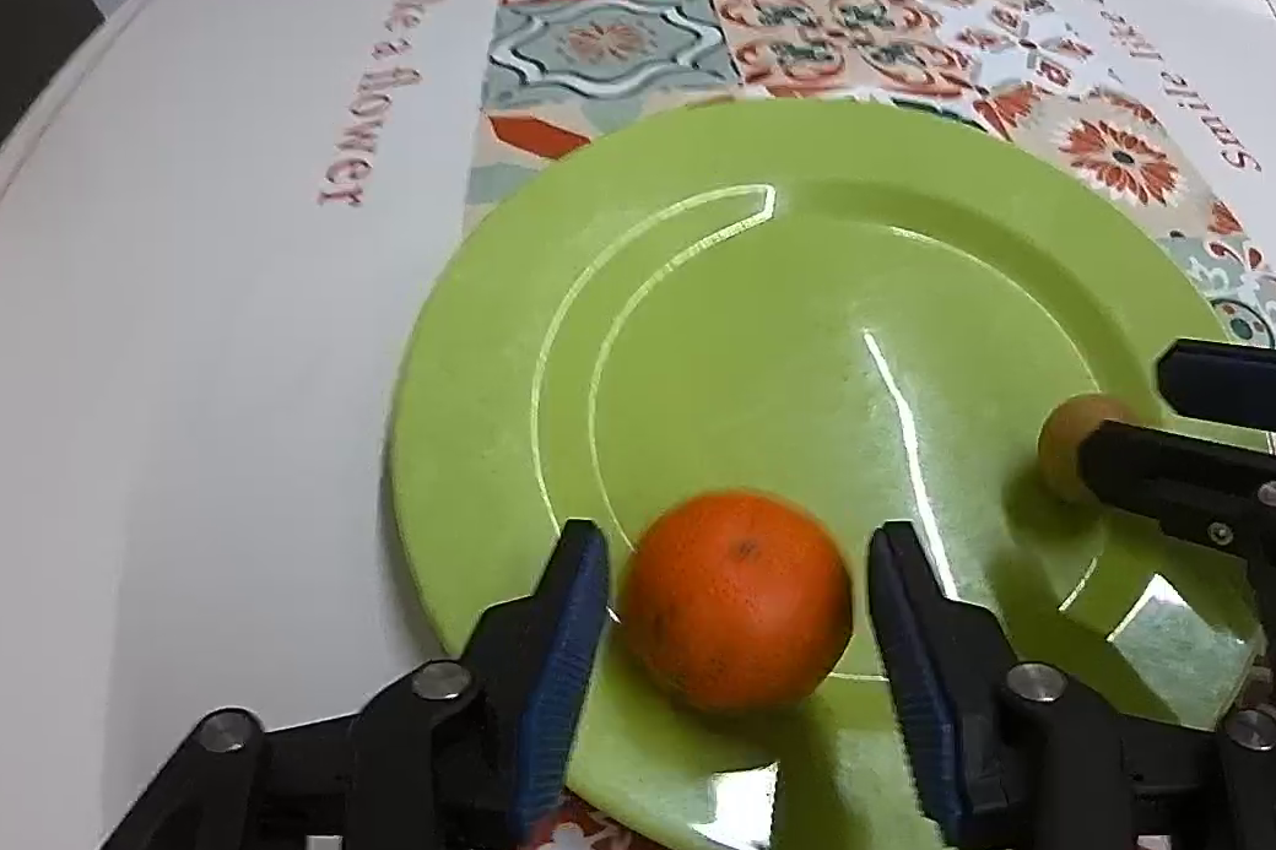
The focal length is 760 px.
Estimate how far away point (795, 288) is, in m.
0.205
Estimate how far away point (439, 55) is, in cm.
28.8
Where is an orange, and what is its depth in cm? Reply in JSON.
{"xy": [735, 599], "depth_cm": 10.5}
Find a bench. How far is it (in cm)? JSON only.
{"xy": [169, 253], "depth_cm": 21.0}
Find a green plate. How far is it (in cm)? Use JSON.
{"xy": [820, 299], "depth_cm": 20.4}
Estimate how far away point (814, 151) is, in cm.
22.8
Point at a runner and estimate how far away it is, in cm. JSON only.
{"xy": [625, 6], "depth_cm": 31.8}
